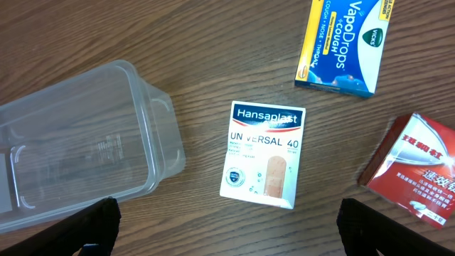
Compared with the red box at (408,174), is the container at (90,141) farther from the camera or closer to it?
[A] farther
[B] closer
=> [A]
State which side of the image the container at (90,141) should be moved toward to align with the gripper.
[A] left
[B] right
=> [B]
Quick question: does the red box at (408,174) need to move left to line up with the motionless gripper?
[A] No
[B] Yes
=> [B]
